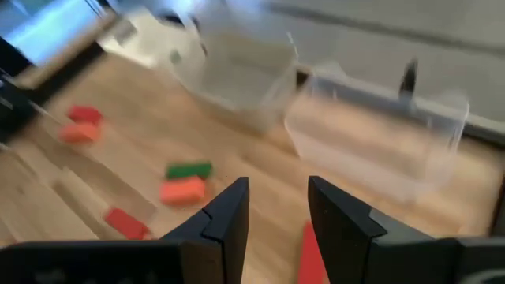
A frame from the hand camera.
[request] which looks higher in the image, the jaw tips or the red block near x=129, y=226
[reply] the jaw tips
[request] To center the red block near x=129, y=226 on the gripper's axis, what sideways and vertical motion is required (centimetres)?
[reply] 20.9 centimetres left; 20.3 centimetres down
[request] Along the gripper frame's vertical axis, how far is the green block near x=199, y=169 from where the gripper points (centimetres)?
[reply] 12.9 centimetres down
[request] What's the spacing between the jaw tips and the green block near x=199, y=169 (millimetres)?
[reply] 322 millimetres
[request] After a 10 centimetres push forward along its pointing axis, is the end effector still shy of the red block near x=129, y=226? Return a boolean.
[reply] true
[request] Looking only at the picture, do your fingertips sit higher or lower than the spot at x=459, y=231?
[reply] higher
